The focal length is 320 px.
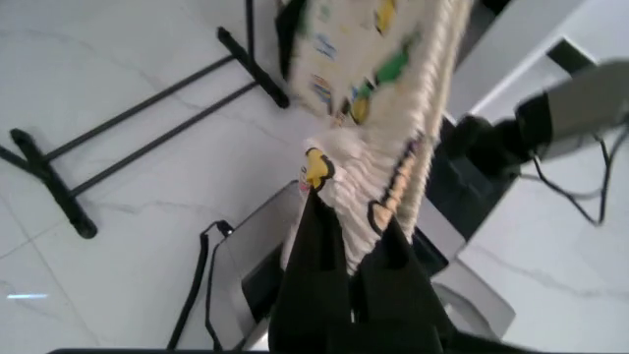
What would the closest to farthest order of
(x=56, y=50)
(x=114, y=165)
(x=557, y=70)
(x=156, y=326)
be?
1. (x=156, y=326)
2. (x=114, y=165)
3. (x=56, y=50)
4. (x=557, y=70)

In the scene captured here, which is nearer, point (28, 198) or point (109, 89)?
point (28, 198)

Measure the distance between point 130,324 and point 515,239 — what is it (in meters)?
1.19

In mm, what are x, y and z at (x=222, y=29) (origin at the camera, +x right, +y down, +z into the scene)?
(-338, -555, 1178)

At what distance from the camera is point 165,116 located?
105.0cm

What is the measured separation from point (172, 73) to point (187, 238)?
59.5cm

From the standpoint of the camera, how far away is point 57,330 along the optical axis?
30.84 inches

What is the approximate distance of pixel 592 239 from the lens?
1135mm

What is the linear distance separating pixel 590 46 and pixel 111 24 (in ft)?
6.20

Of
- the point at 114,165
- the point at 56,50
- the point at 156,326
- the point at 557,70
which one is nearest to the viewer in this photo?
the point at 156,326

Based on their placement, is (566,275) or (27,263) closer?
(27,263)

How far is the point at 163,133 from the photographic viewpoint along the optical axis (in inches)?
40.42

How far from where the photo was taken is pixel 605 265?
112.0cm

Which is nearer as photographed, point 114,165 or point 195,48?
point 114,165

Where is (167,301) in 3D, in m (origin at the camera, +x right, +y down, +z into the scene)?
(-0.390, 0.330, 0.846)

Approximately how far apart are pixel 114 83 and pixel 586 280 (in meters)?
1.74

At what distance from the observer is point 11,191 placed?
88.9 cm

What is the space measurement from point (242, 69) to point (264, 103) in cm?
16.6

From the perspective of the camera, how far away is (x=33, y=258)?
0.84 metres

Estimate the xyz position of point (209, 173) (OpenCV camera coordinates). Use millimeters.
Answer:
(-325, -14, 1002)

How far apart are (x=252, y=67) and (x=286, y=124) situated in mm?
243

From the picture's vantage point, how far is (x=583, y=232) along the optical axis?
1.14 meters

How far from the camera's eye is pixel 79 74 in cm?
105.8
